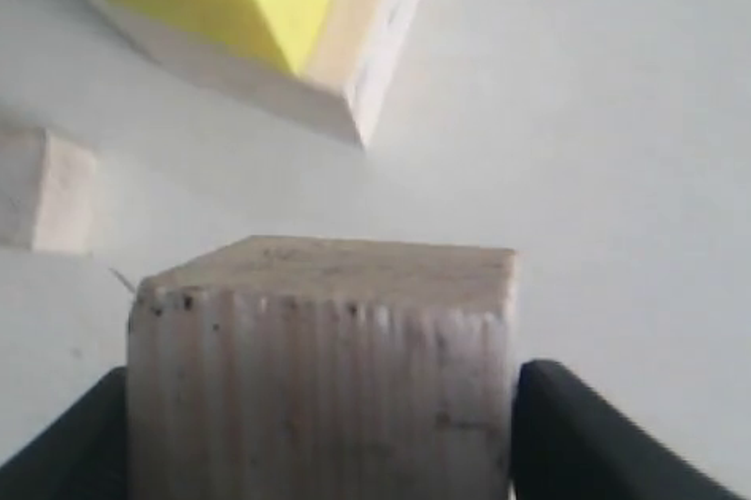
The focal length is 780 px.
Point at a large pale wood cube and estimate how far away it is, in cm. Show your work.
Pixel: (321, 381)
Edges: (130, 426), (507, 426)
Size in pixels = 507 - 130 = 377 px
Physical size ≈ 4.8 cm
Distance from the camera = focal length × physical size / size in pixels = 780 × 4.8 / 377 = 9.9 cm
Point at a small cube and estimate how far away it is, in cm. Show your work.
Pixel: (11, 186)
Edges: (8, 244), (19, 127)
Size in pixels = √((19 - 8)² + (244 - 127)²) = 118 px
Physical size ≈ 4.0 cm
Distance from the camera = focal length × physical size / size in pixels = 780 × 4.0 / 118 = 26.4 cm
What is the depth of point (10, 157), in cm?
26.8
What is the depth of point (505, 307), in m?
0.096
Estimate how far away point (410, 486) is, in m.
0.098
